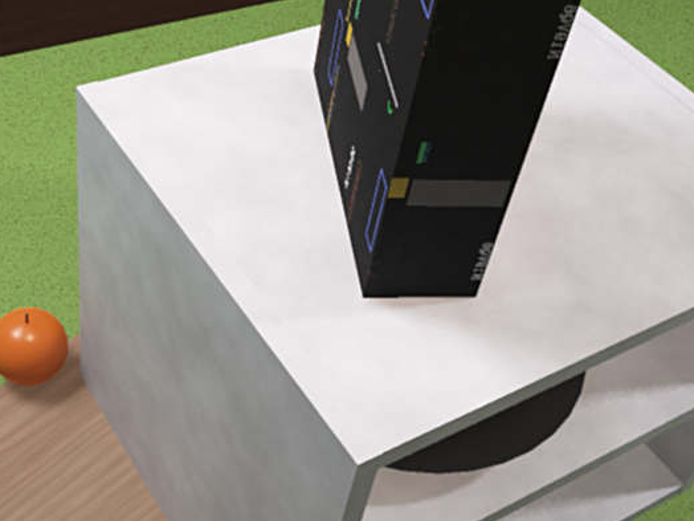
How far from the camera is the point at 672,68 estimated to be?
1309 millimetres

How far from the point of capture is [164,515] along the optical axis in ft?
2.587

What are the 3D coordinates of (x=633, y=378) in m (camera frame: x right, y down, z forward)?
(0.189, 0.078, 0.757)

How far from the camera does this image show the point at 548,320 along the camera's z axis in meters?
0.594

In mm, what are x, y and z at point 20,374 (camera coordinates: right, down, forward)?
(-244, 85, 819)

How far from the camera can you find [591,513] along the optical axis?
0.838 m

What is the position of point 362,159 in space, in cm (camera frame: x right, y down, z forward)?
(0.8, -5.3, 58.4)

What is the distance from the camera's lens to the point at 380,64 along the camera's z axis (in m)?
0.546

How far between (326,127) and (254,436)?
0.635ft

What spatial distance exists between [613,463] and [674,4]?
0.744 m

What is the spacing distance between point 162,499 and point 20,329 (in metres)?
0.167

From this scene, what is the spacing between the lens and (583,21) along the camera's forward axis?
809 mm

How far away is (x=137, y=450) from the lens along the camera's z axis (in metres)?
0.797

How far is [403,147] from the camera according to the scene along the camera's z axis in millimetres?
512

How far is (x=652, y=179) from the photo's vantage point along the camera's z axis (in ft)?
2.272
